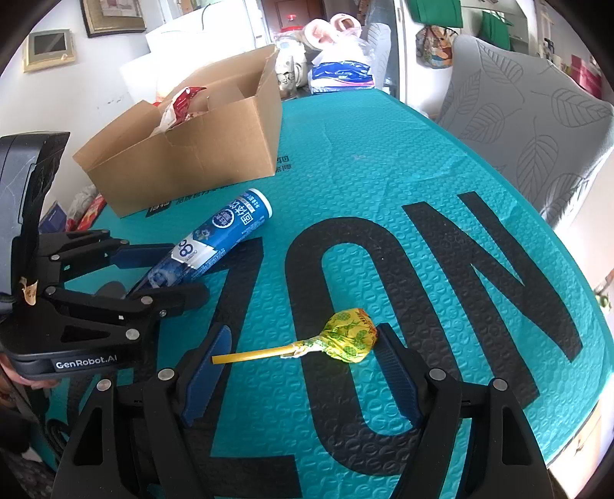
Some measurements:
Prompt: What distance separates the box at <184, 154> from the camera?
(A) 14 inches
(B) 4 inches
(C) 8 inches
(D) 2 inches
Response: C

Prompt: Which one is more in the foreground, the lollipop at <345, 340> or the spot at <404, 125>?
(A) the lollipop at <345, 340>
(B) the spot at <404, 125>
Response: A

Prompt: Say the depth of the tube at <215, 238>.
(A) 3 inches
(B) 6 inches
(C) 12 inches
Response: B

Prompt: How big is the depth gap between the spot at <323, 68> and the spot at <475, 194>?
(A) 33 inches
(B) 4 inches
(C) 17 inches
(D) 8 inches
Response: D

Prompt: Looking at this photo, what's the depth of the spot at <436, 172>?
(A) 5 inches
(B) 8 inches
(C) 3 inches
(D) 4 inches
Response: B

